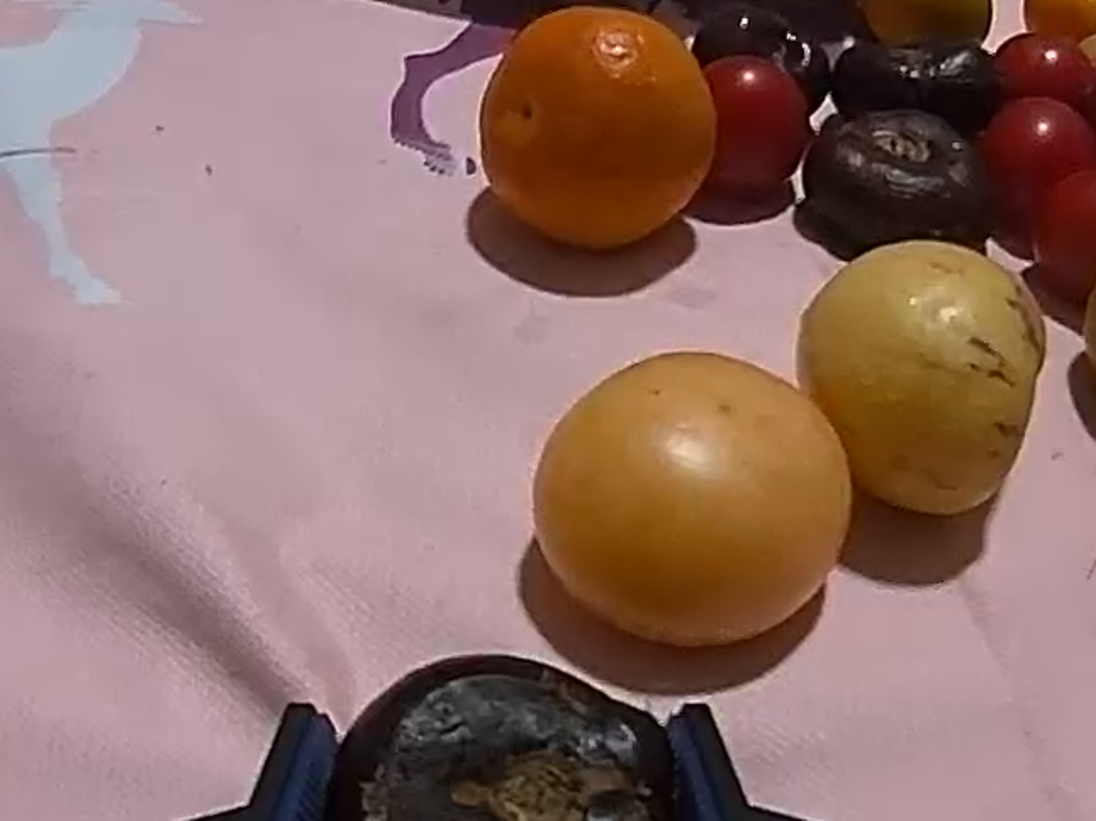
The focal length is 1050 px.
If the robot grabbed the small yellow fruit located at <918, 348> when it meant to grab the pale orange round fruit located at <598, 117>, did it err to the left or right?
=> right
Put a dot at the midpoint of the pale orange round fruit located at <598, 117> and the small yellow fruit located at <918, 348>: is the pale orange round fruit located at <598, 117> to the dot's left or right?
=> left
